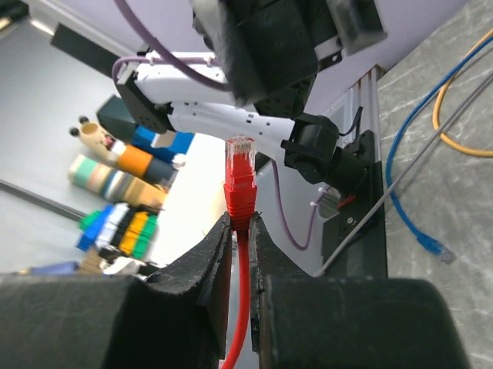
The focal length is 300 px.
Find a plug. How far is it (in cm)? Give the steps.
Pixel: (240, 187)
Edges: (225, 183), (255, 183)
Size in pixels = 255 - 225 = 30 px
True size ≈ 1.3 cm
Depth = focal length * true size / size in pixels = 300 * 1.3 / 30 = 13.0 cm
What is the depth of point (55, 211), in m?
2.271
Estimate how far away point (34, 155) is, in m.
2.352
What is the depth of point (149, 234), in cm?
217.5
